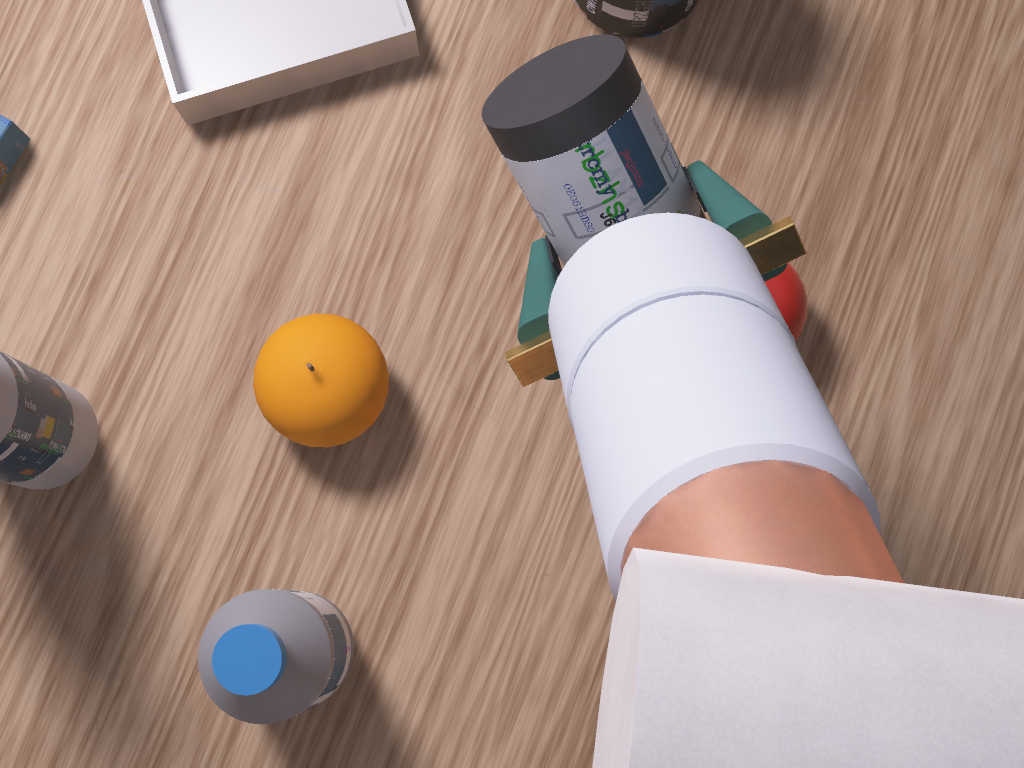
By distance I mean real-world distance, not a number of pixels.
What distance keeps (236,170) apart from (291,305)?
0.280 feet

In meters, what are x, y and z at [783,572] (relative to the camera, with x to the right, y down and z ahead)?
(0.060, 0.041, 0.280)

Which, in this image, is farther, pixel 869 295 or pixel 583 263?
pixel 869 295

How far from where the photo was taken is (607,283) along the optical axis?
1.308ft

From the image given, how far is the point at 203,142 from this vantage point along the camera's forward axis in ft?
2.376

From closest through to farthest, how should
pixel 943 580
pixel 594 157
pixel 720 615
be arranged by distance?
pixel 720 615 → pixel 594 157 → pixel 943 580

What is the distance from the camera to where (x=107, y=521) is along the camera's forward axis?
0.687 metres

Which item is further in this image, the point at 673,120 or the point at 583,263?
the point at 673,120

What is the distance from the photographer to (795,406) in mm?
337

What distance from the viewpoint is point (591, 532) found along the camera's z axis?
687mm

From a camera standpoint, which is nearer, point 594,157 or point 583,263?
point 583,263

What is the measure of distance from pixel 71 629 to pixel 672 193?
1.339 ft

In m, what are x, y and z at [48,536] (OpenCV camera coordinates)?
(-0.250, 0.082, 0.686)

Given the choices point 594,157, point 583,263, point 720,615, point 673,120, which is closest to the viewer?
point 720,615

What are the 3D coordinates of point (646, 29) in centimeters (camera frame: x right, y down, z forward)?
(7.6, -20.1, 71.9)

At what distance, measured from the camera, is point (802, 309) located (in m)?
0.660

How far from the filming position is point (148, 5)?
703 millimetres

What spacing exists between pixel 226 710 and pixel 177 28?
1.281 feet

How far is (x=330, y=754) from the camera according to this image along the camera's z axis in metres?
0.667

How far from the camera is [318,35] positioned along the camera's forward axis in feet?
2.402

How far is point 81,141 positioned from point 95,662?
0.955 ft

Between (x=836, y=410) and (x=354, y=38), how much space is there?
13.58 inches

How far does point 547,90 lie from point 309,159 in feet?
0.936
